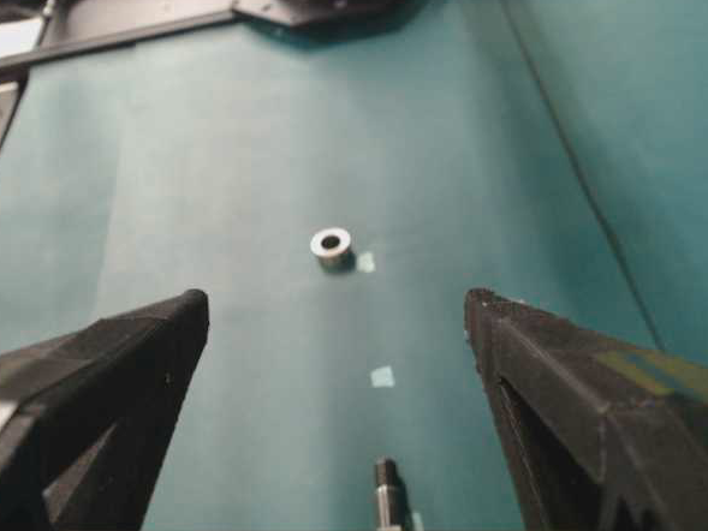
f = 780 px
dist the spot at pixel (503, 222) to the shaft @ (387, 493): 8.1 inches.
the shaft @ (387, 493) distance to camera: 14.7 inches.
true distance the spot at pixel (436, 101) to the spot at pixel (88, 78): 12.5 inches.
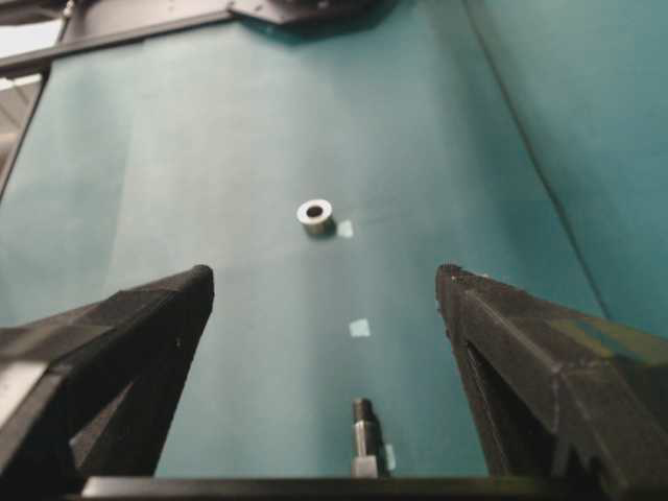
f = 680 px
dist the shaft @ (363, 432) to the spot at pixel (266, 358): 3.4 inches.
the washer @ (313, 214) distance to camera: 19.9 inches.
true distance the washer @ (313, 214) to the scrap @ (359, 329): 4.3 inches.
